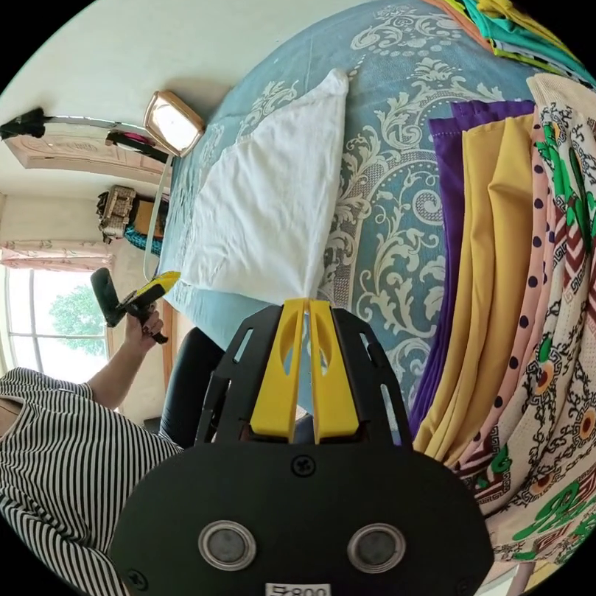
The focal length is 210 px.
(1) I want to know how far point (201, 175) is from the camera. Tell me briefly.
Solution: Looks like 27.1 inches.
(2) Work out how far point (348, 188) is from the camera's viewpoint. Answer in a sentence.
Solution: I'd estimate 8.9 inches.
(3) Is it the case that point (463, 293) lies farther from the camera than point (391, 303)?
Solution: No.
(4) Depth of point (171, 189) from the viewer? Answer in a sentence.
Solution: Its depth is about 43.0 inches.
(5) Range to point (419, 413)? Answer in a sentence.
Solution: It's about 5.5 inches away.
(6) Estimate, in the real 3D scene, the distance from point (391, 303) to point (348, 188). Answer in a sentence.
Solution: It comes to 5.7 inches.
